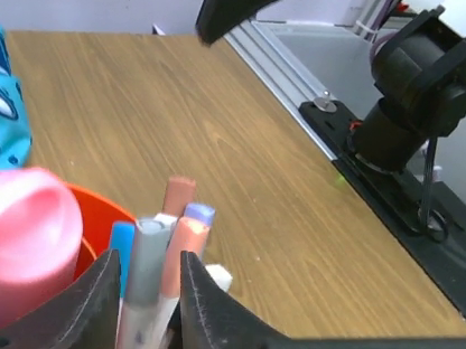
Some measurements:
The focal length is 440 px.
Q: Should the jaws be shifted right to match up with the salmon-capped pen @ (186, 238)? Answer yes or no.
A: yes
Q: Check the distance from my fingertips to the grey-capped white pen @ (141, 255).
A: about 1 cm
